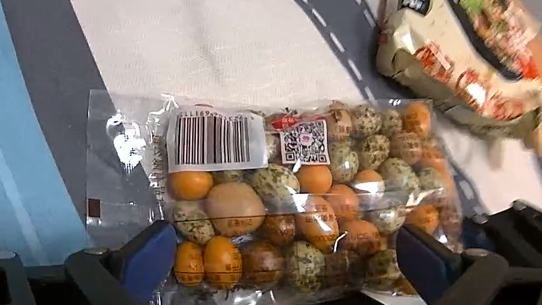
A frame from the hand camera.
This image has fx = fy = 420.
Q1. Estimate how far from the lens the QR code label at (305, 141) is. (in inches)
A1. I'd estimate 6.7 inches.

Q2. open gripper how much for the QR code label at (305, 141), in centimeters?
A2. 2.1 centimeters, roughly.

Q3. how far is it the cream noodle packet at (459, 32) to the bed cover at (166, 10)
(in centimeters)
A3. Looks like 18.5 centimeters.

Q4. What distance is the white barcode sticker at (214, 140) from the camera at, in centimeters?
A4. Depth: 16.0 centimeters.

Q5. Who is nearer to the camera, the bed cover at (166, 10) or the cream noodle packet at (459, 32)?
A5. I'd say the bed cover.

